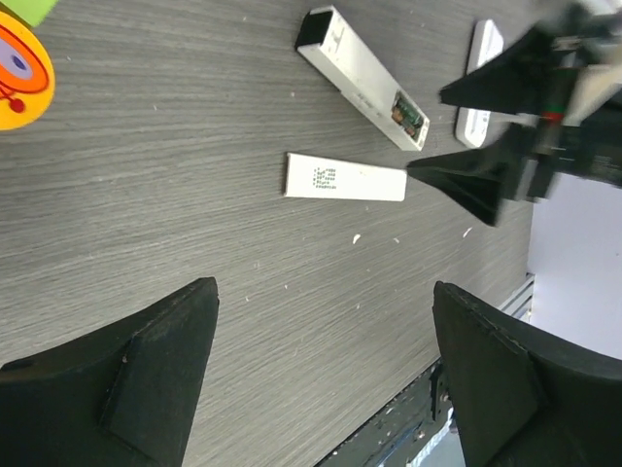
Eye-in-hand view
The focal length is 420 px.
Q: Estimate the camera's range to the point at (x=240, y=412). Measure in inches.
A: 11.3 in
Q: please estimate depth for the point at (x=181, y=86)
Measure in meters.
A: 0.222 m
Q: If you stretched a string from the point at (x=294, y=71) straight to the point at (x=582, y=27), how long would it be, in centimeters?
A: 16.4 cm
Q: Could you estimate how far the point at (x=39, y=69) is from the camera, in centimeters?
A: 15.0 cm
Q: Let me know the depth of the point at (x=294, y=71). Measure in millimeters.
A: 276 mm
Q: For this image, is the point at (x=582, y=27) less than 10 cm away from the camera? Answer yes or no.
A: No
